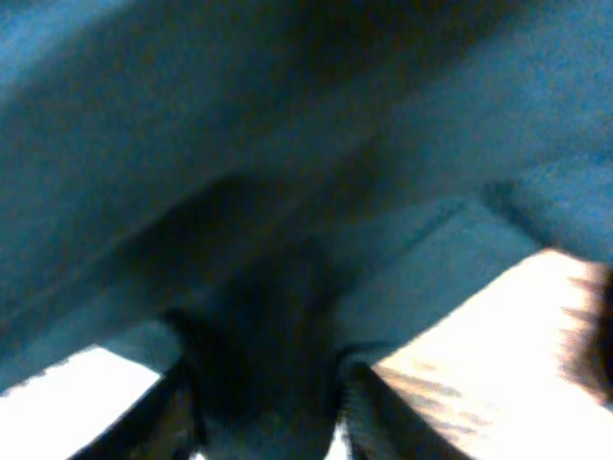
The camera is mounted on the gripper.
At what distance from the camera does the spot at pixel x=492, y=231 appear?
0.105 m.
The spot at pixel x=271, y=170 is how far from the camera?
0.100 m or so.
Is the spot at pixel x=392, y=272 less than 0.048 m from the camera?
no
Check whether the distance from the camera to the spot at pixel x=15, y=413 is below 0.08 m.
no
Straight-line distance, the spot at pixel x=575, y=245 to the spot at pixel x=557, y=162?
approx 0.020 m
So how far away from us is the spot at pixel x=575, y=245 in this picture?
I'd estimate 0.102 m.
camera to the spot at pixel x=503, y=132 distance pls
Close to 0.101 m.
